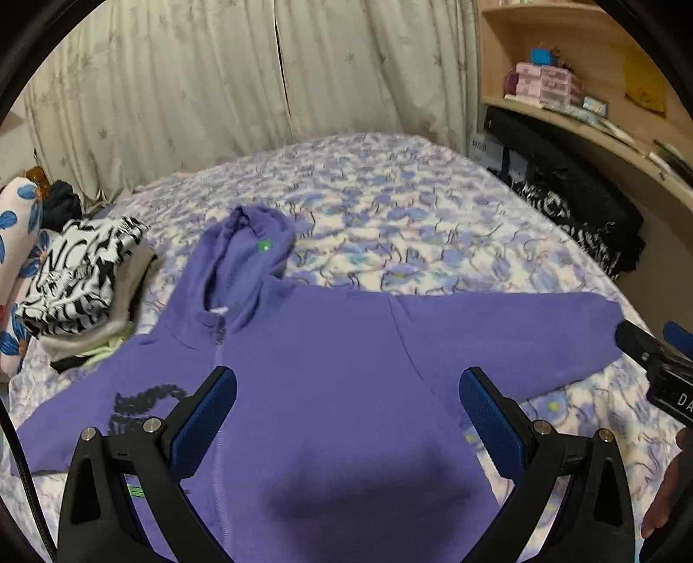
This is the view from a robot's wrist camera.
How far does the bed at (390,208) lie from the point of view of this shot (inches)? Round it.
Answer:
21 in
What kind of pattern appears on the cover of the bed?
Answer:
A floral pattern
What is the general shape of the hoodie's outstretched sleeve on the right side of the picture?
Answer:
Long and roughly tubular
Estimate the true distance between the purple zip-up hoodie at (329,360) and the point at (140,163). In inches, please. Round it.
Answer:
55 in
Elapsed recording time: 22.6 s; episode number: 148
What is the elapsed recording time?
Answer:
22.6 s
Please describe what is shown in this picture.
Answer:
A purple zip-up hoodie is spread out on a bed with a floral cover, with a black and blue gripper in the foreground, curtains behind the bed and a wooden shelf to the right.
